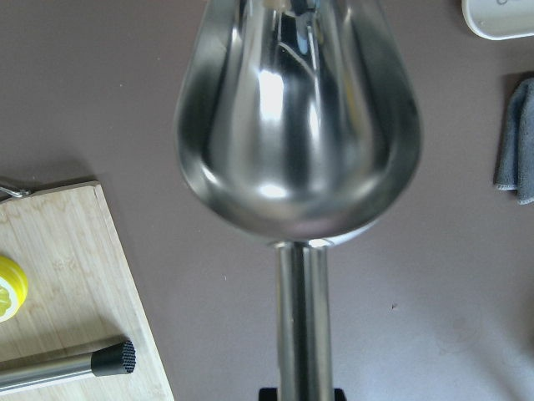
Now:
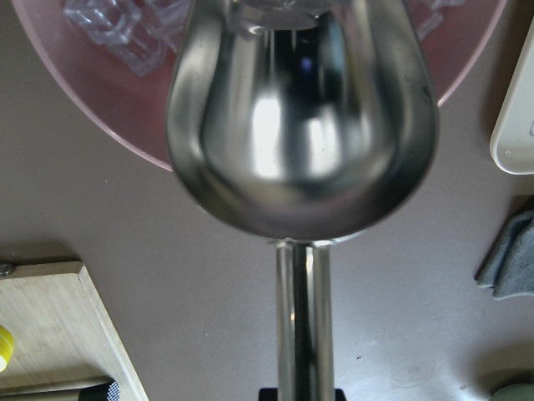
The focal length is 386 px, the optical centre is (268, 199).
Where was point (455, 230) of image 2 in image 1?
[457, 120]
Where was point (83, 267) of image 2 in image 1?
[99, 185]
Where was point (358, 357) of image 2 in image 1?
[393, 306]
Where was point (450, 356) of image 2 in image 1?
[495, 299]
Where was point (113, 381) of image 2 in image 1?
[129, 342]
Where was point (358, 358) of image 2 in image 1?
[394, 307]
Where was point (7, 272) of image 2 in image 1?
[26, 193]
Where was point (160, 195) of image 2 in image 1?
[169, 97]
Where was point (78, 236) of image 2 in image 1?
[94, 151]
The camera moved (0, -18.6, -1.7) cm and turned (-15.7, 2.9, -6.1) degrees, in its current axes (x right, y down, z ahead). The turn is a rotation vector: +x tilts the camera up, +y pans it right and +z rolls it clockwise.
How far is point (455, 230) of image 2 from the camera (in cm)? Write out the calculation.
Same point in image 1: (457, 120)
Lens distortion: small
Without the rotation = (457, 120) rotated by (15.7, -2.9, 6.1) degrees = (463, 26)
Disparity in y = 26 - 230 = -204 px
Pixels from centre = 26 - 199 = -173 px
Depth = (focal length * move down - pixels from centre * move ahead) / disparity = (386 * (-18.6) - (-173) * (-1.7)) / (-204) = (-7179.6 - 294.1) / (-204) = -7473.7 / (-204) = 36.6 cm
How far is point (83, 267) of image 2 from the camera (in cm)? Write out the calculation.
Same point in image 1: (99, 185)
Lens distortion: small
Without the rotation = (99, 185) rotated by (15.7, -2.9, 6.1) degrees = (73, 53)
Disparity in y = 53 - 267 = -214 px
Pixels from centre = 53 - 199 = -146 px
Depth = (focal length * move down - pixels from centre * move ahead) / disparity = (386 * (-18.6) - (-146) * (-1.7)) / (-214) = (-7179.6 - 248.2) / (-214) = -7427.8 / (-214) = 34.7 cm
